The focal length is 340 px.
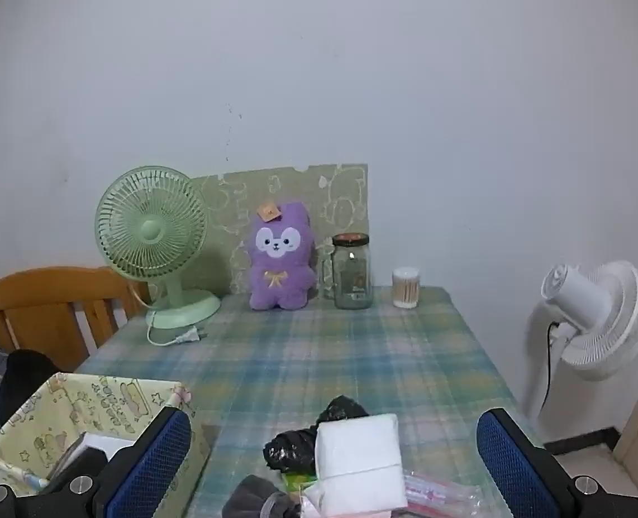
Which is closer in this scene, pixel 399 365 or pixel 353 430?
pixel 353 430

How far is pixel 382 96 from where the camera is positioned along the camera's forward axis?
66.8cm

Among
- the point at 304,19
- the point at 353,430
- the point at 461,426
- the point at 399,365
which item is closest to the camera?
the point at 353,430

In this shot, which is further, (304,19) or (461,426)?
(304,19)

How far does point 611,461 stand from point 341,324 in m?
1.29

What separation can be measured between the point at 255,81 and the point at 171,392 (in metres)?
0.64

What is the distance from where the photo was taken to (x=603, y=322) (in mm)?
535

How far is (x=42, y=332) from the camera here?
84.1 centimetres

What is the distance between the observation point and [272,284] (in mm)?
670

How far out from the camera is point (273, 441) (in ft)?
0.90

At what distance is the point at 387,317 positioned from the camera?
0.62 metres

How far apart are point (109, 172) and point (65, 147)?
18.9 centimetres

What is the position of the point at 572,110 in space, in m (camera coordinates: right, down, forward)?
(0.612, -0.402, 0.626)

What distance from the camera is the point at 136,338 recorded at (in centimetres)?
60.3

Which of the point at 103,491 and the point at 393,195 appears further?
the point at 393,195

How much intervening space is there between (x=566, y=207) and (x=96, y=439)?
3.372ft

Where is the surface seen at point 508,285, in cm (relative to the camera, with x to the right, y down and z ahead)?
(46.2, 5.2, 75.3)

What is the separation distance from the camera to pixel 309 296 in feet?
2.45

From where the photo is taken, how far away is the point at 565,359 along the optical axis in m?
0.60

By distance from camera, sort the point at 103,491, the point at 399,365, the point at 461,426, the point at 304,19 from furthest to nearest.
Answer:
the point at 304,19 > the point at 399,365 > the point at 461,426 > the point at 103,491

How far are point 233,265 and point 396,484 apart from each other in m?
0.64

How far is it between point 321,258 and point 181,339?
1.144 ft

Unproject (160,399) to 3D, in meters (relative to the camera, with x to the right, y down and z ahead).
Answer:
(-0.160, 0.133, 0.295)
